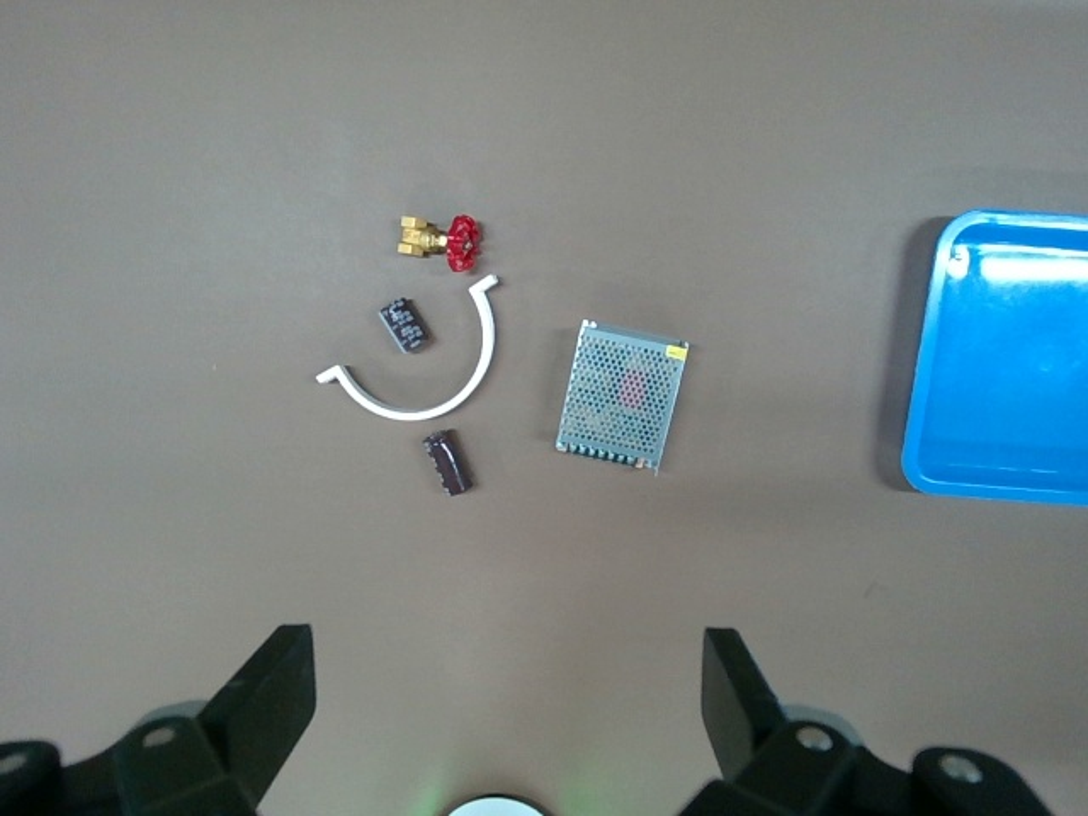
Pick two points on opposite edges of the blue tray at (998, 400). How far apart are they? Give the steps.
Physical size ≈ 26.1 cm
Edges: (994, 496), (1008, 213)
Apparent size = √((1008 − 994)² + (496 − 213)²) = 283 px
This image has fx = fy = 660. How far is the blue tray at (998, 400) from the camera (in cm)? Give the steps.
Depth = focal length × physical size ÷ apparent size = 660 × 26.1 ÷ 283 = 60.9 cm
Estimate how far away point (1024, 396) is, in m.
0.636
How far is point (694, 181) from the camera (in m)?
0.615
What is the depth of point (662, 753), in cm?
71.1
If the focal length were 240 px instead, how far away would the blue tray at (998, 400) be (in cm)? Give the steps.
Depth = focal length × physical size ÷ apparent size = 240 × 26.1 ÷ 283 = 22.1 cm
